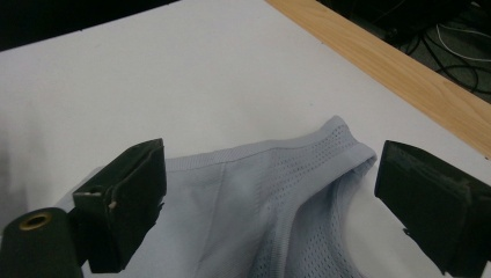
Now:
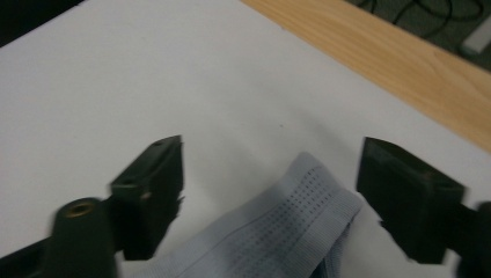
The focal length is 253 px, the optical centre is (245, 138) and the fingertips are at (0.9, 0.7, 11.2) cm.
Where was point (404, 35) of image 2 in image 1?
[421, 66]
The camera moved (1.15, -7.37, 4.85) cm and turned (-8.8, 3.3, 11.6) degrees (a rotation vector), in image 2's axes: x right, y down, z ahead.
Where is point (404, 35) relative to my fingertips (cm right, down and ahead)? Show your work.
In image 1: (421, 66)
Lens distortion: small
Corrected for the turn = (421, 66) rotated by (8.8, -3.3, -11.6) degrees = (389, -9)
Shift in y = -9 - 35 = -44 px
Pixels from centre = -9 - 138 = -147 px
Depth = (focal length * move down - pixels from centre * move ahead) / shift = (253 * (-7.37) - (-147) * 4.85) / (-44) = (-1864.61 - (-712.95)) / (-44) = -1151.66 / (-44) = 26.2 cm
Right of the camera ~ 16.8 cm
Down from the camera ~ -10.8 cm
Offset = (right, down, depth) - fingertips = (16.8, -10.8, 26.2) - (0.9, 0.7, 11.2) = (15.9, -11.5, 15.0) cm
Would the fingertips close on that exact spot? no
